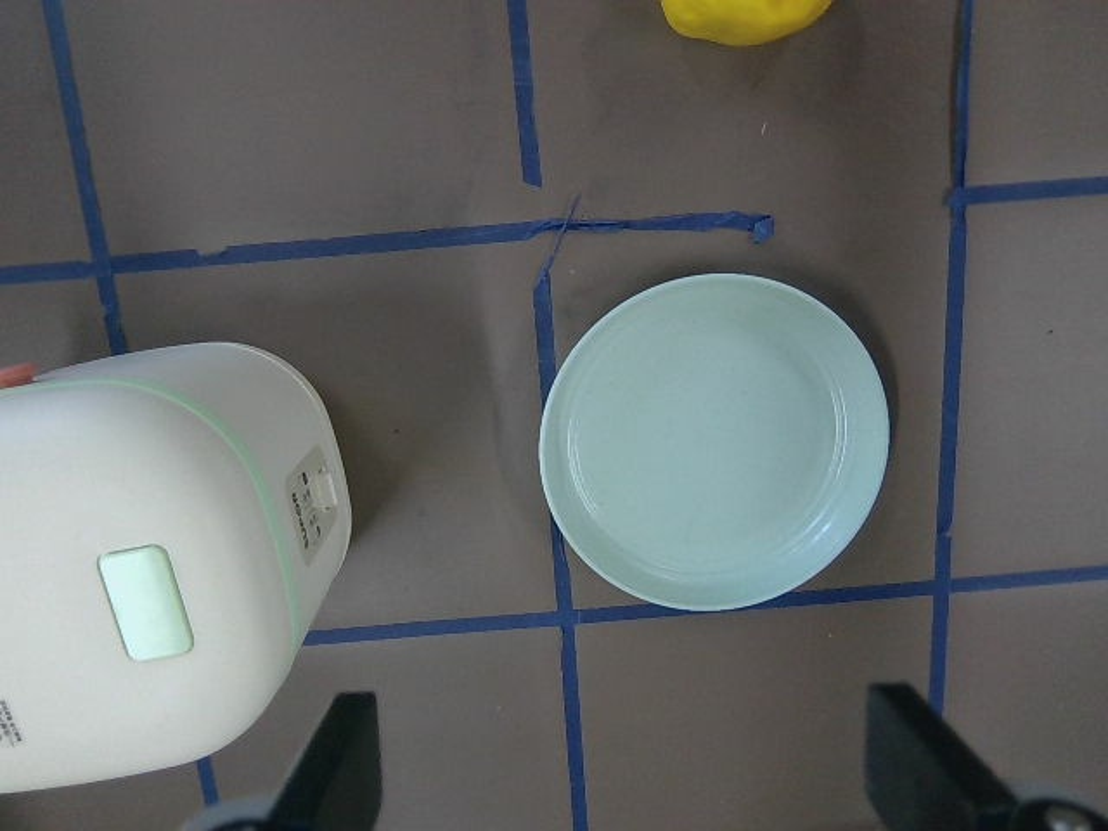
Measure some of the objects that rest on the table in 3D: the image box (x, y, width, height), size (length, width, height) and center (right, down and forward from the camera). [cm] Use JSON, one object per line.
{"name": "light green plate", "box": [540, 274, 350, 335], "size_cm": [19.5, 19.4, 2.0], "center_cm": [9.3, 1.7, 47.0]}

